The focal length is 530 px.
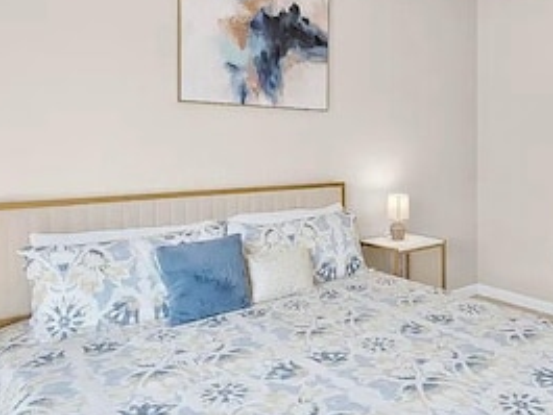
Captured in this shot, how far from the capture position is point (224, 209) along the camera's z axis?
3268 mm

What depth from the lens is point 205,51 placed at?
3149mm

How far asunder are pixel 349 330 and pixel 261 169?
142cm

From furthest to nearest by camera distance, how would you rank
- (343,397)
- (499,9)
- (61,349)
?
(499,9) → (61,349) → (343,397)

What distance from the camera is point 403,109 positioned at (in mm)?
4091

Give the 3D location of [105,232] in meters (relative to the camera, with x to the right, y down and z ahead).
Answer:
(-0.80, 0.10, 2.84)

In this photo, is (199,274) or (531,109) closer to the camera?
(199,274)

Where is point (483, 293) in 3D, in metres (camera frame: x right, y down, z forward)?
(1.90, 0.78, 4.65)

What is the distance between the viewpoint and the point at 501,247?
4487 millimetres

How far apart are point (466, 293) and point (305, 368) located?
306 cm

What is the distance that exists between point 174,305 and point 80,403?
2.49 ft

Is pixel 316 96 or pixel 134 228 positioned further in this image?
pixel 316 96

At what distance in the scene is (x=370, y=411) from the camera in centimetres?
166

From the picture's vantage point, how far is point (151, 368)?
2.11m

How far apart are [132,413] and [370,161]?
8.67ft

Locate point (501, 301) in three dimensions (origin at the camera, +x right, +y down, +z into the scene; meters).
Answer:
(2.00, 0.82, 4.46)

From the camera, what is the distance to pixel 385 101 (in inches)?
156

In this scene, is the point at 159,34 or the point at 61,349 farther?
the point at 159,34

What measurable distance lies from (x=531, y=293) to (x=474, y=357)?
8.89 ft

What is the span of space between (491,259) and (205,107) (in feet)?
9.62

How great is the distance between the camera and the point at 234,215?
128 inches

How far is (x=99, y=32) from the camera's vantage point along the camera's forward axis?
287cm

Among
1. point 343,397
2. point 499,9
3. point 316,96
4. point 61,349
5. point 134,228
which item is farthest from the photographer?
point 499,9
